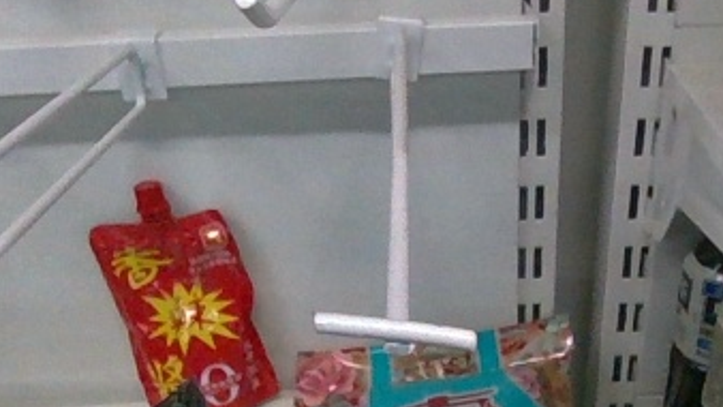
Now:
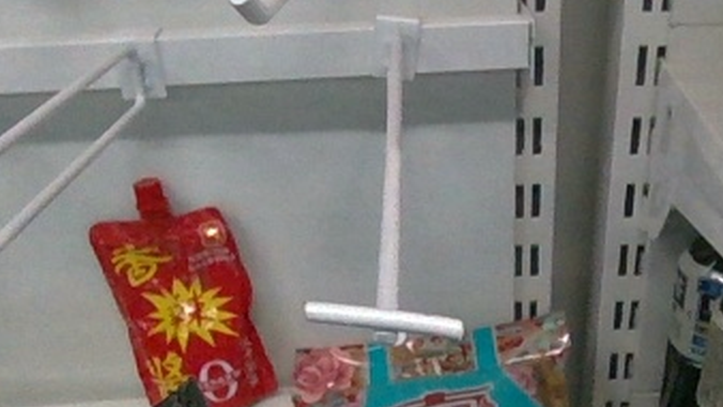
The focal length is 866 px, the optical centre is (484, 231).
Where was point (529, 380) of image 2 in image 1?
[533, 383]
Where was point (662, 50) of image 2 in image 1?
[667, 51]
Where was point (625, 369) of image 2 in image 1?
[629, 371]
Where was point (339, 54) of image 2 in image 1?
[341, 55]
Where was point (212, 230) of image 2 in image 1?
[213, 232]
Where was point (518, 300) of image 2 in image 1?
[522, 303]
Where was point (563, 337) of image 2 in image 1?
[567, 340]
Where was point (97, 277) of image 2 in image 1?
[97, 280]
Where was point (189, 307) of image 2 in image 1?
[190, 310]
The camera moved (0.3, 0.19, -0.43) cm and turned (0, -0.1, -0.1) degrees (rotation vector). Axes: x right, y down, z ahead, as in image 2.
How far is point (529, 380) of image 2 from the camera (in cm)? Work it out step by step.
In image 1: (533, 383)
Lens distortion: small
Corrected for the turn = (533, 383) rotated by (0, 0.1, 0.1) degrees = (534, 383)
Shift in x = 534 - 529 = 5 px, too small to triangulate
Estimated depth: about 57.5 cm
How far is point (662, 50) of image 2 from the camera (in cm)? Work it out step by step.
In image 1: (667, 51)
Lens distortion: small
Corrected for the turn = (667, 51) rotated by (0, 0.1, 0.1) degrees = (669, 51)
Shift in x = 669 - 662 = 7 px, too small to triangulate
Estimated depth: about 54.9 cm
